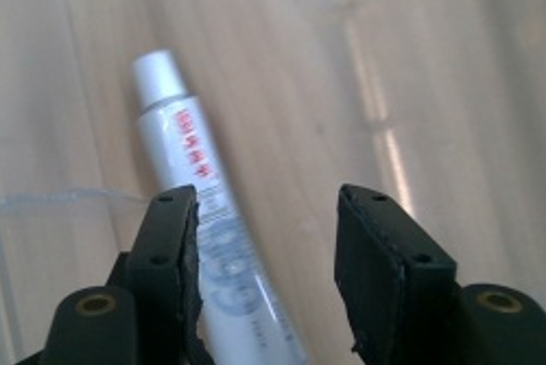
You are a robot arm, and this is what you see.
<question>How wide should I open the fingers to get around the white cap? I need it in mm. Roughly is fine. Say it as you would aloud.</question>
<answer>Thirteen millimetres</answer>
